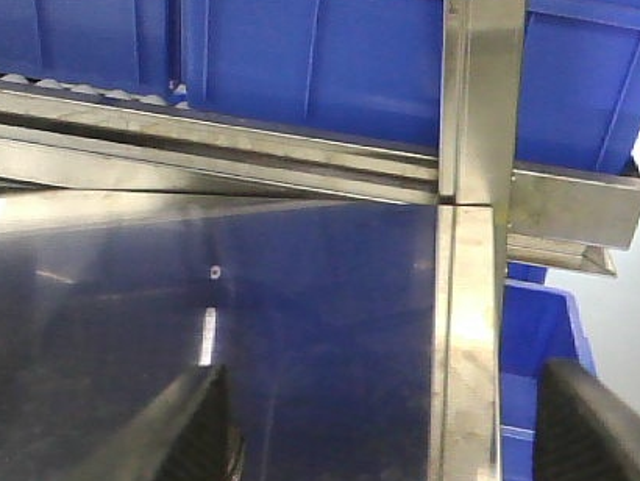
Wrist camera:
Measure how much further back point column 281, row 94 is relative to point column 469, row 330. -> 23.4 cm
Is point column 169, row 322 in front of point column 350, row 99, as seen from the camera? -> yep
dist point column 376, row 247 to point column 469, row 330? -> 12.7 cm
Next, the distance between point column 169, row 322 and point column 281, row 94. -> 29.9 cm
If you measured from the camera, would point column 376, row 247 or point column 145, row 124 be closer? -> point column 376, row 247
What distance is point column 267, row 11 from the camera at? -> 72.2 cm
